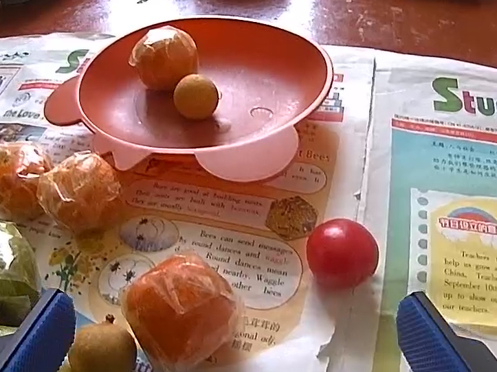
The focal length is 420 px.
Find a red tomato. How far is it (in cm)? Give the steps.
Pixel: (342, 252)
Endpoints: (308, 264), (376, 242)
Size in pixels = √((376 − 308)² + (264 − 242)²) = 71 px
Actual size ≈ 2.8 cm
Depth = focal length × actual size / size in pixels = 420 × 2.8 / 71 = 16.6 cm
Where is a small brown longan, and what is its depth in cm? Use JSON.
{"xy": [102, 351], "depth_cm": 13.6}
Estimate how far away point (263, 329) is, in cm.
15.9
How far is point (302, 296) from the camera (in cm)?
16.6
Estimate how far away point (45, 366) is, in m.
0.091
